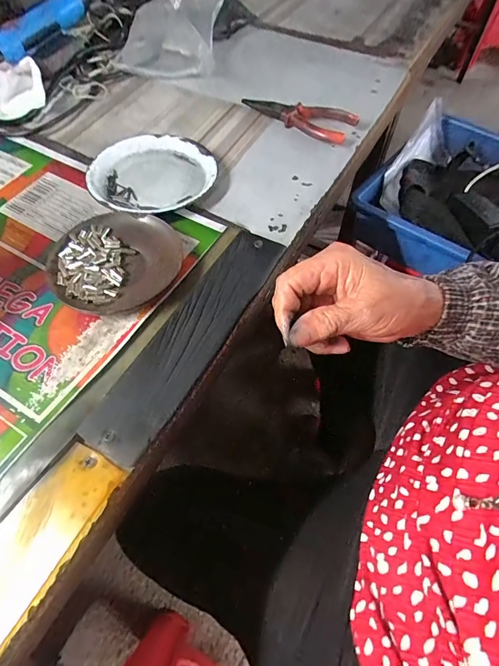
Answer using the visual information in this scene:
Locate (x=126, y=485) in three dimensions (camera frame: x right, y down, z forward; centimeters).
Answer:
(-8.5, 10.4, 25.9)

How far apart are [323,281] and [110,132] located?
1.225 ft

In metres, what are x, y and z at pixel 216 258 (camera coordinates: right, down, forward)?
(-0.030, -0.069, 0.350)

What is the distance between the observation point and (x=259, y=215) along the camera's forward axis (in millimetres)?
393

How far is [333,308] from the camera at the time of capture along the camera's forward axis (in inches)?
9.85

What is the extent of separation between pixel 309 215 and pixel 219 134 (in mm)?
170

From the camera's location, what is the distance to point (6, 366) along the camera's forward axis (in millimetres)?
298

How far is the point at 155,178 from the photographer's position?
0.420m

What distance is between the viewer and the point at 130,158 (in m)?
0.435

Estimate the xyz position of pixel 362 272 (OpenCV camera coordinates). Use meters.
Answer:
(0.075, -0.040, 0.252)

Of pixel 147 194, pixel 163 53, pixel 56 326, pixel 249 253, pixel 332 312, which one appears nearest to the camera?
pixel 332 312

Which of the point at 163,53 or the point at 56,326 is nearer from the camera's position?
the point at 56,326

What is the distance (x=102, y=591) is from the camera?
738 millimetres

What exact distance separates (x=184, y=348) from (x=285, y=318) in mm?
89

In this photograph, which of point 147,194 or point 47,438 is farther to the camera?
point 147,194

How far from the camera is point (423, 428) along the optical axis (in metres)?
0.345

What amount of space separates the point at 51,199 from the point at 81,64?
0.285 meters

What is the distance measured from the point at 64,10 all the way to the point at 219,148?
327 millimetres

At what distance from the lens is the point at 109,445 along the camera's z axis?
10.08 inches

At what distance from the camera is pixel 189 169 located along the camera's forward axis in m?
0.433

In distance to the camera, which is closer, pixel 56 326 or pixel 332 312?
pixel 332 312

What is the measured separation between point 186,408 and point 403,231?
1.324 feet

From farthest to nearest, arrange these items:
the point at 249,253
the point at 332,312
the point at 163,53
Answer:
the point at 163,53, the point at 249,253, the point at 332,312
